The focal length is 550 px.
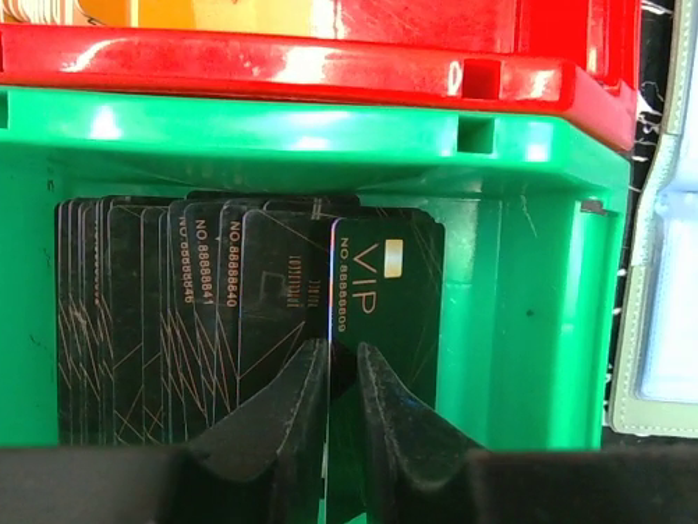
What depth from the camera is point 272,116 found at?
10.1cm

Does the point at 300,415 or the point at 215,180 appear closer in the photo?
the point at 300,415

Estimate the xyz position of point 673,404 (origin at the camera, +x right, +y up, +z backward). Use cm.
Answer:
(11.4, -5.0, -18.8)

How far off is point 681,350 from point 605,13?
0.371 ft

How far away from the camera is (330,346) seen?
147mm

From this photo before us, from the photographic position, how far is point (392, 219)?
160 millimetres

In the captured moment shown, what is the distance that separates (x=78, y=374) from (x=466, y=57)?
0.139m

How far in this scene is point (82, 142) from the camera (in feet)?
0.330

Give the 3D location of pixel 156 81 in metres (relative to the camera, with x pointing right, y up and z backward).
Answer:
(-0.034, 0.032, -0.098)

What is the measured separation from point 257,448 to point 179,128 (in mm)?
59

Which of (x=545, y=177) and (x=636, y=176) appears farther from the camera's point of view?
(x=636, y=176)

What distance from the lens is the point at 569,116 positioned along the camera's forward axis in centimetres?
10.6

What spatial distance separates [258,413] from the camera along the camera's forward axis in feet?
0.299

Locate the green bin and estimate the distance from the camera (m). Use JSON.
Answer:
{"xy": [538, 368], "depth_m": 0.150}

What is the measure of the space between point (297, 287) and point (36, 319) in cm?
7.7

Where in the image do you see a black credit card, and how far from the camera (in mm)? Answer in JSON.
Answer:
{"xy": [393, 312], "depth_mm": 162}

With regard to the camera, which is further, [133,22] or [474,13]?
[474,13]

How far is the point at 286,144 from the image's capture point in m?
0.101

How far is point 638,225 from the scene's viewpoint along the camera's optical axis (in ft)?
0.597
